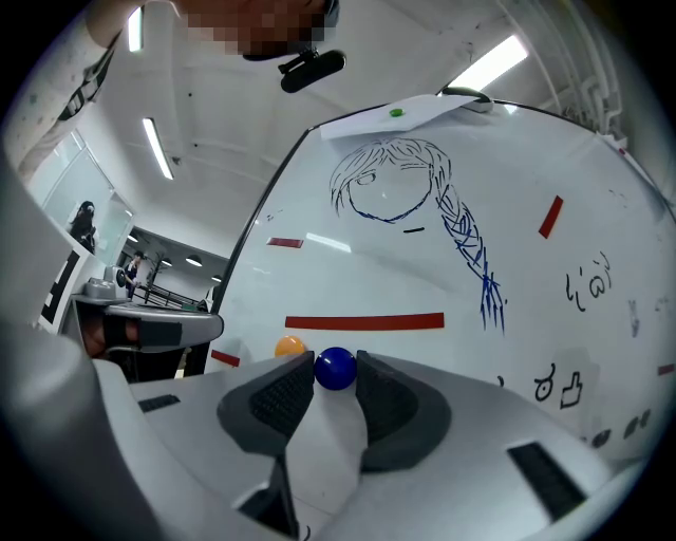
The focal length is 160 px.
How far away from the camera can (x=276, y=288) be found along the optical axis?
15.9cm

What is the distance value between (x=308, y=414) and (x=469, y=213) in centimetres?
21.0

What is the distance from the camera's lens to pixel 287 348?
4.67 inches

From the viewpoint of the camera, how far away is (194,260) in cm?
329.7

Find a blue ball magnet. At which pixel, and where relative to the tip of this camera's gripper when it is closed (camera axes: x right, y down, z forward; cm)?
[336, 368], offset (0.6, 1.3, -0.5)

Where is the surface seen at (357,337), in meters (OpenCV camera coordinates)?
(0.014, 0.046, 0.110)

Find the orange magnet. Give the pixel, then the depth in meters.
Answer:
(289, 346), 0.119 meters

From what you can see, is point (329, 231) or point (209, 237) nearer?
point (329, 231)

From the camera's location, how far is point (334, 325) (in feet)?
0.39

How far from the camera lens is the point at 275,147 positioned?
2.10 meters

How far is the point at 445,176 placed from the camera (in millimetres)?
136

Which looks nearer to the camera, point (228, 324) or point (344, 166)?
point (228, 324)

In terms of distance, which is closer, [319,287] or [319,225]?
[319,287]

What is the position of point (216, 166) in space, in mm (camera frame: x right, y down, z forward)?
(-2044, -1788, 1992)

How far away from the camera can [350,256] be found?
141 millimetres

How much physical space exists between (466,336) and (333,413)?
10.4 cm

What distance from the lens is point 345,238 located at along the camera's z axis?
0.496ft

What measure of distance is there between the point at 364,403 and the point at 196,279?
206.69 inches

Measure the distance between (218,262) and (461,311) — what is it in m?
4.36
